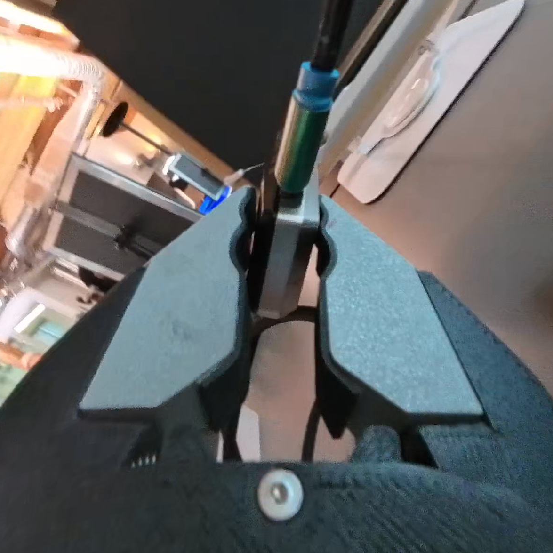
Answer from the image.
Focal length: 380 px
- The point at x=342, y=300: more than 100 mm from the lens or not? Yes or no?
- no
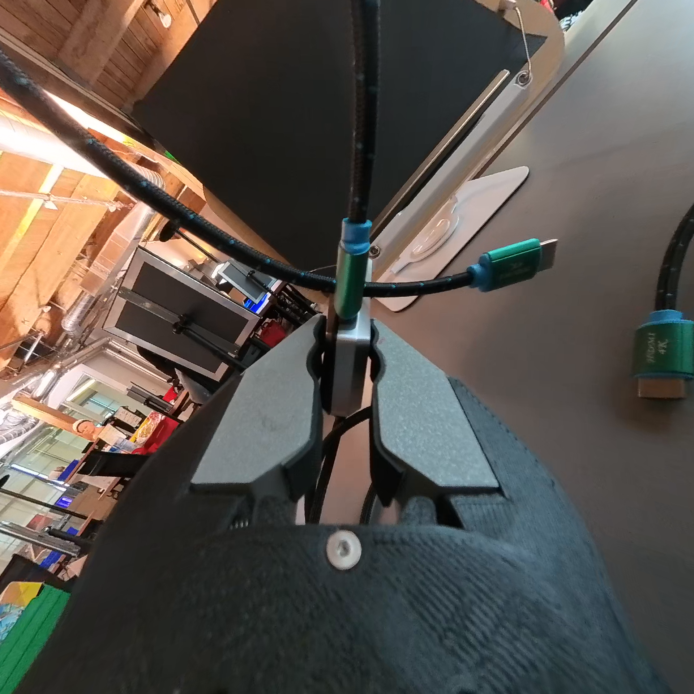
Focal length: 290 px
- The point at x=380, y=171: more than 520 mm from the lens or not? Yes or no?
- no
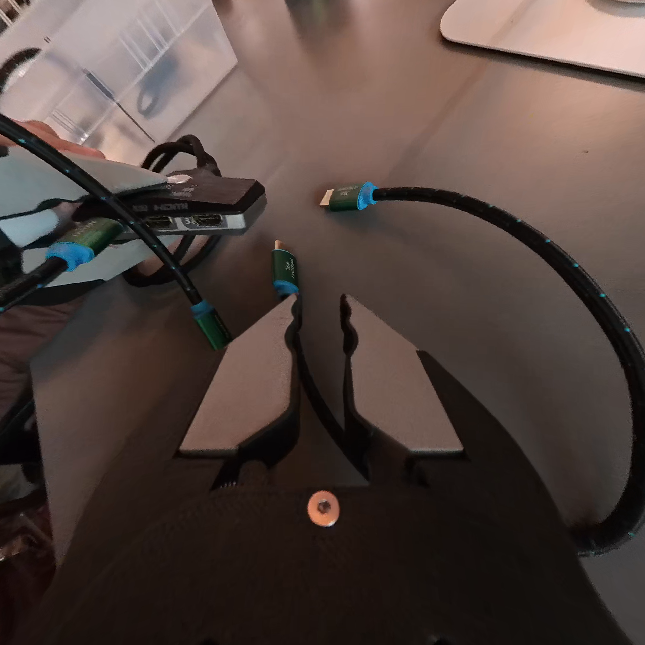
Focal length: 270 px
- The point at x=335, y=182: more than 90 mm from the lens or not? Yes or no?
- yes
